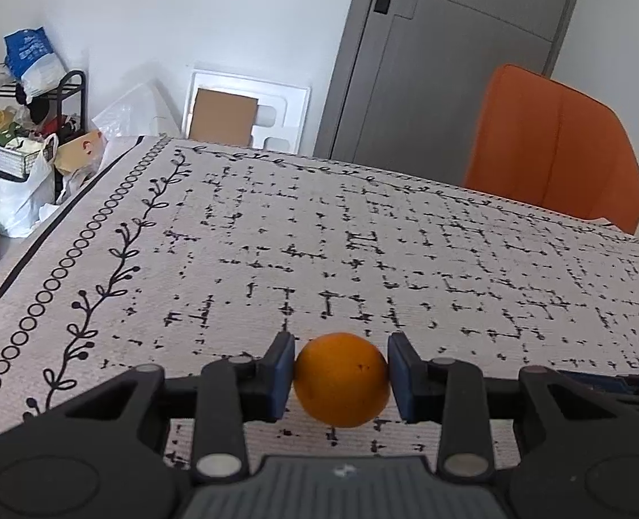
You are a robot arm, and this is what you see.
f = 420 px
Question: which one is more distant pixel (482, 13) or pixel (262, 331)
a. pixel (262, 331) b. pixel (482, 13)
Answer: b. pixel (482, 13)

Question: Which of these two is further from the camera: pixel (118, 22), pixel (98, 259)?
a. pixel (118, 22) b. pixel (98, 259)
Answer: a. pixel (118, 22)

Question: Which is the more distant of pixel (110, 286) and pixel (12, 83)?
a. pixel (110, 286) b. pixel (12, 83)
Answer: b. pixel (12, 83)

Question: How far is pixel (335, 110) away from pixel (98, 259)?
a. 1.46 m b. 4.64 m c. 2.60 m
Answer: a. 1.46 m

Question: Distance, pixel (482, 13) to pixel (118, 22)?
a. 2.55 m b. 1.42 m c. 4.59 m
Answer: b. 1.42 m

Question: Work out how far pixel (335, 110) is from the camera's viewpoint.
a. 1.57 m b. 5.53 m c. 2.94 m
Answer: a. 1.57 m

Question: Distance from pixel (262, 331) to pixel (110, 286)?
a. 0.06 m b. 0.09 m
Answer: b. 0.09 m

